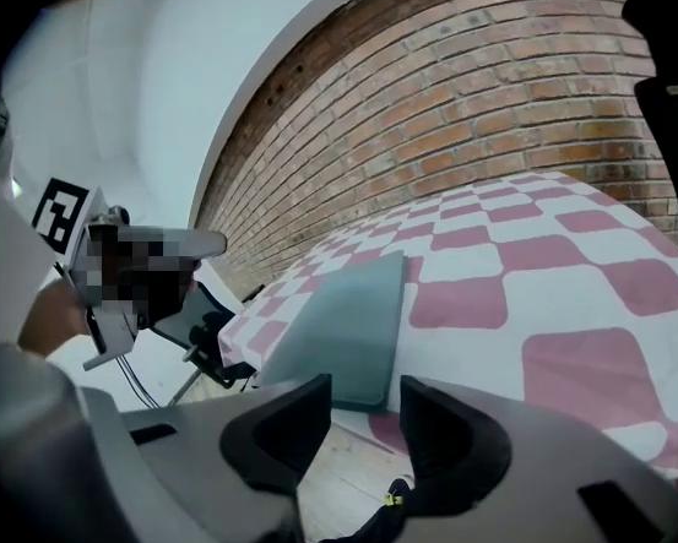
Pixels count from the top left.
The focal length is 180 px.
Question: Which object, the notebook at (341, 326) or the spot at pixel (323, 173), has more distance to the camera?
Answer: the spot at pixel (323, 173)

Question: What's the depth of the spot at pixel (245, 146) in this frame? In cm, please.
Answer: approximately 81.1 cm

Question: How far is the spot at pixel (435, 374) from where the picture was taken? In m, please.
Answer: approximately 0.102 m

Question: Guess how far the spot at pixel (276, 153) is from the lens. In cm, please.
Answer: approximately 74.8 cm

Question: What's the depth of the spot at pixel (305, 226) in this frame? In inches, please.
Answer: approximately 35.9 in

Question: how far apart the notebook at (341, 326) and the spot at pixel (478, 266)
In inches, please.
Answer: approximately 6.3 in

